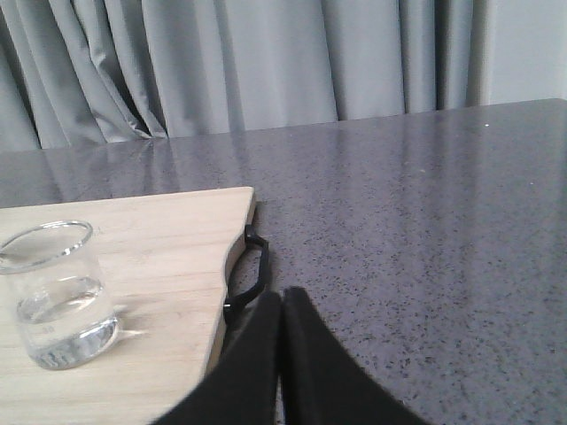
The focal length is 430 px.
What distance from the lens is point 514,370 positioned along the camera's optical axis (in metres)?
0.206

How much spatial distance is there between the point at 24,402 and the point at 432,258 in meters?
0.251

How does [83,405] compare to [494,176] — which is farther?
[494,176]

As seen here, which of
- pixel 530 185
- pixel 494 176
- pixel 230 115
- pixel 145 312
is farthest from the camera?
pixel 230 115

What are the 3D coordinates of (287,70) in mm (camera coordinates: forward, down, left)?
(696, -213, -2)

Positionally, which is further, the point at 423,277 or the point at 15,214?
the point at 15,214

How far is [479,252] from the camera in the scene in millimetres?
304

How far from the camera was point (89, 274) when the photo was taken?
0.224 m

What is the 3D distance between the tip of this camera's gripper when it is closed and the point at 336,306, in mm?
155

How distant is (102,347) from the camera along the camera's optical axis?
0.743 ft

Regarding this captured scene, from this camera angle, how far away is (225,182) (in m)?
0.507

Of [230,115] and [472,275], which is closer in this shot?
[472,275]

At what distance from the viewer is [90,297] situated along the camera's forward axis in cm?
22.3

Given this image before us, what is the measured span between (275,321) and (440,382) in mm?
145

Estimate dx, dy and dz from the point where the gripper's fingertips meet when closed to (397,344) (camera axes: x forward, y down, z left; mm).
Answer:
(113, 43, -58)

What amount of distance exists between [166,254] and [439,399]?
203 millimetres

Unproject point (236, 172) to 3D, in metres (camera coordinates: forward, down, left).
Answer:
(0.538, -0.038, 0.063)

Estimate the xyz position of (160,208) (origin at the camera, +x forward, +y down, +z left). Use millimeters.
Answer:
(401, 5, 116)

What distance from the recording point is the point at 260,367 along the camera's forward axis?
7.8 centimetres

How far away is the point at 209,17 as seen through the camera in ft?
2.291

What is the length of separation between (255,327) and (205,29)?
0.696 meters

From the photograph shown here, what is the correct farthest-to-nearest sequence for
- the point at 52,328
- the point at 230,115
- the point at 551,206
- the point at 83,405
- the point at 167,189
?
the point at 230,115 → the point at 167,189 → the point at 551,206 → the point at 52,328 → the point at 83,405

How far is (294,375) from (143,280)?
222 millimetres

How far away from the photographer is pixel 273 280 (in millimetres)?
301

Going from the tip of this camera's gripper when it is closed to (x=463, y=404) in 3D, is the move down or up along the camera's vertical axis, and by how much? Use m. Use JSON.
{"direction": "down", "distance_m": 0.056}

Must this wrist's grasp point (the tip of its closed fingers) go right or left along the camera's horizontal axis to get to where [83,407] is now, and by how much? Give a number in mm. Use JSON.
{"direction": "left", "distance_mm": 89}

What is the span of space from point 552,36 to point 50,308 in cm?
74.7
